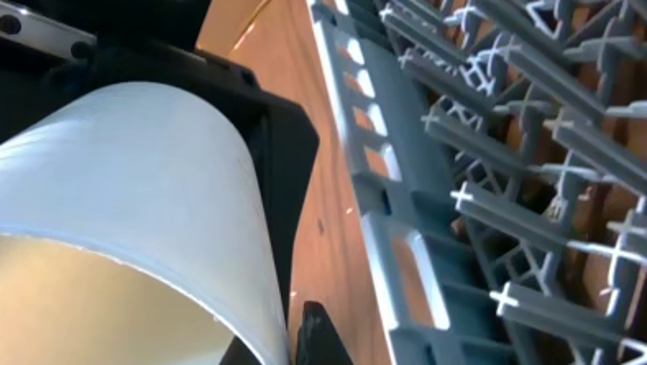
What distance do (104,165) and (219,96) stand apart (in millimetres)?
79

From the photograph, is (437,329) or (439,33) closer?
(437,329)

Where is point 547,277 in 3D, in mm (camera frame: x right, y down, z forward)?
(117, 49, 294)

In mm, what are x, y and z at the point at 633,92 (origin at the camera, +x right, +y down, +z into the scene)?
(163, -48, 291)

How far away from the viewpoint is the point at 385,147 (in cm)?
34.7

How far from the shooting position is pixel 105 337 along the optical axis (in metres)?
0.119

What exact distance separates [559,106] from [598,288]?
0.339ft

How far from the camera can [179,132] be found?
0.351ft

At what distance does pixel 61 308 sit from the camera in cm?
11.6

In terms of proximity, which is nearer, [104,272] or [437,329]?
[104,272]

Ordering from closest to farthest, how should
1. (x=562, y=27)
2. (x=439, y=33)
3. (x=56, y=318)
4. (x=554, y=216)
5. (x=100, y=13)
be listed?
1. (x=56, y=318)
2. (x=100, y=13)
3. (x=554, y=216)
4. (x=562, y=27)
5. (x=439, y=33)

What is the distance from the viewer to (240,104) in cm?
15.9

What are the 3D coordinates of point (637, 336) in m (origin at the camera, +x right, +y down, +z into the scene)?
(0.144, 0.070, 0.261)

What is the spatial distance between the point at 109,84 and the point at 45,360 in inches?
2.82

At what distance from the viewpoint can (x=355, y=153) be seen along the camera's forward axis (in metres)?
0.323

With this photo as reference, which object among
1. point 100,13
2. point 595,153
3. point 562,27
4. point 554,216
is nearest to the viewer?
point 100,13

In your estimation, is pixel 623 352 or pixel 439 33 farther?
pixel 439 33

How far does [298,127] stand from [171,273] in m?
0.106

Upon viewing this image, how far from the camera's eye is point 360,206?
0.986 ft

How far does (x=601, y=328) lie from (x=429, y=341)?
0.079 metres

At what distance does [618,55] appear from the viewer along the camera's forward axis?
0.298 metres

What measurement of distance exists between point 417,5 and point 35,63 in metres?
0.328

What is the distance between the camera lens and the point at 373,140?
0.344m
